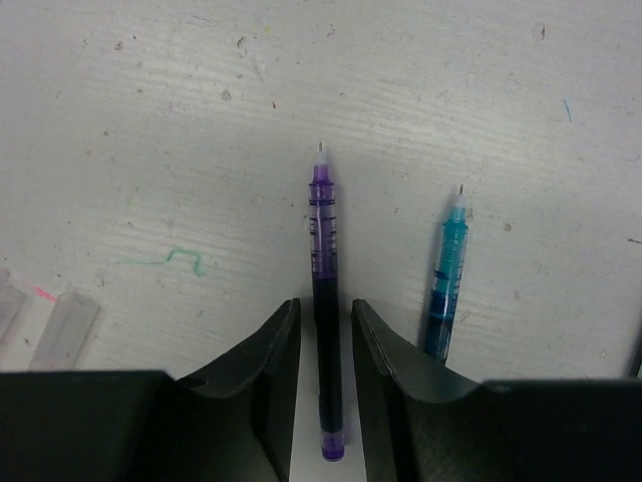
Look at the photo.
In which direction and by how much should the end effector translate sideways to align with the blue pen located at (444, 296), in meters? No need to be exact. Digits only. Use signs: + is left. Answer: -0.04
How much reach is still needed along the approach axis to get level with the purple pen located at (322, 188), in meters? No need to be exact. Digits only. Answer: 0.02
